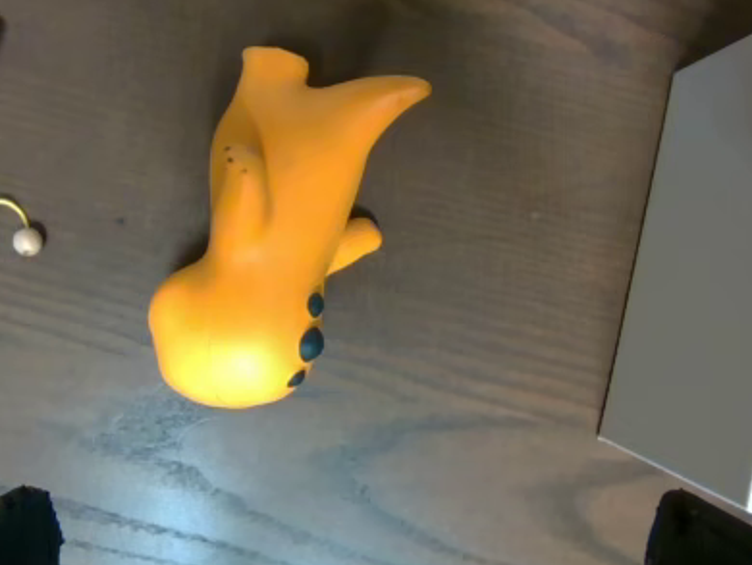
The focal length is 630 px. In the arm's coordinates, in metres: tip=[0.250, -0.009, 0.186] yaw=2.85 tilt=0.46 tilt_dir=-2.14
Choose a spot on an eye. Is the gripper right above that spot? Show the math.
Eye: pixel (311, 340)
Where the gripper would land: (288, 386)
Gap right in the image ≈ 0.007 m
Gap up in the image ≈ 0.017 m
Image right, in the arm's axes = (cos(yaw), sin(yaw)) = (cos(2.85), sin(2.85)) = (-0.958, 0.287)
Image up, in the arm's axes = (-sin(yaw), cos(yaw)) = (-0.287, -0.958)
Move = gap right × image right + gap up × image up = 0.007 × (-0.958, 0.287) + 0.017 × (-0.287, -0.958) = (-0.012, -0.014) m
Target = tip + move = (0.250, -0.009) + (-0.012, -0.014) = (0.238, -0.023) m
Distance to move = √((-0.012)² + (-0.014)²) = 0.018 m
Lined up (within 0.02 m)? 0.018 < 0.02, so yes
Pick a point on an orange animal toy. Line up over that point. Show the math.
Orange animal toy: pixel (238, 303)
Where the gripper would land: (288, 386)
Gap right in the image ≈ -0.020 m
Gap up in the image ≈ 0.031 m
Image right, in the arm's axes = (cos(yaw), sin(yaw)) = (cos(2.85), sin(2.85)) = (-0.958, 0.287)
Image up, in the arm's axes = (-sin(yaw), cos(yaw)) = (-0.287, -0.958)
Move = gap right × image right + gap up × image up = -0.020 × (-0.958, 0.287) + 0.031 × (-0.287, -0.958) = (0.010, -0.035) m
Target = tip + move = (0.250, -0.009) + (0.010, -0.035) = (0.260, -0.044) m
Distance to move = √(0.010² + (-0.035)²) = 0.036 m
Already lined up (within 0.02 m)? 0.036 ≥ 0.02, so no
